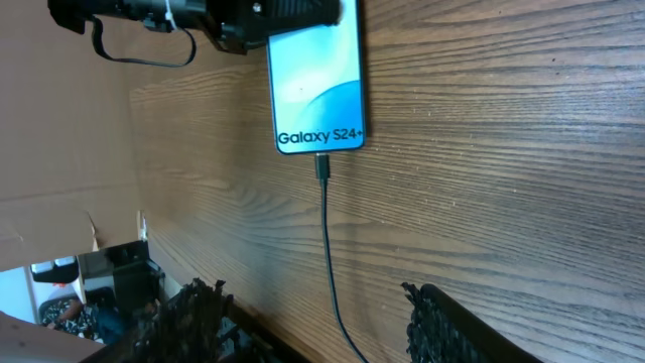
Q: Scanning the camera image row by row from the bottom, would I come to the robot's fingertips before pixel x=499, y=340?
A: No.
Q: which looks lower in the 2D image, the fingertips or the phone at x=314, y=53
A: The fingertips.
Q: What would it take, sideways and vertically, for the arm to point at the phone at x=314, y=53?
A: Left 0.2 inches, then up 2.1 inches.
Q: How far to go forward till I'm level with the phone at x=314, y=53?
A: 8.3 inches.
